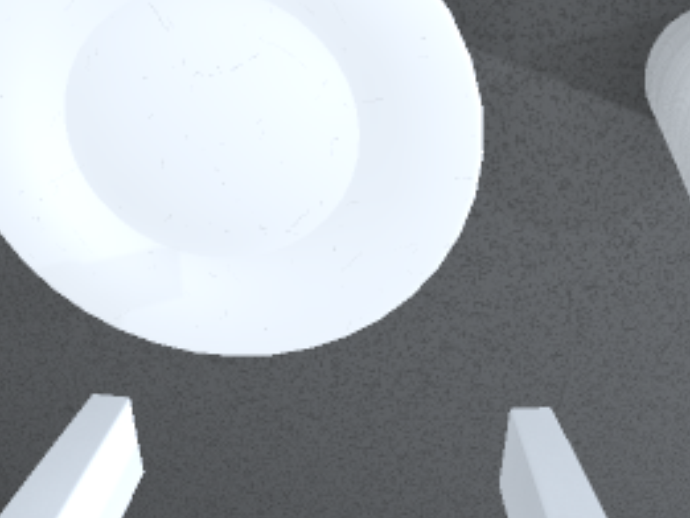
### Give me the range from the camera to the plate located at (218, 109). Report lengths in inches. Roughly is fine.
Somewhere near 10 inches.

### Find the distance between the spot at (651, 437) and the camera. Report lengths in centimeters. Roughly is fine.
Maybe 39 centimeters.

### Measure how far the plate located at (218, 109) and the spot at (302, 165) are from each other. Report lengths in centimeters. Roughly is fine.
~4 centimeters

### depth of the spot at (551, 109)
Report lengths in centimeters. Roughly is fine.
25 centimeters, roughly.

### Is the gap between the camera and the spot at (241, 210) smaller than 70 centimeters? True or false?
true

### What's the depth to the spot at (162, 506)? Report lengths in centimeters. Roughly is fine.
46 centimeters.

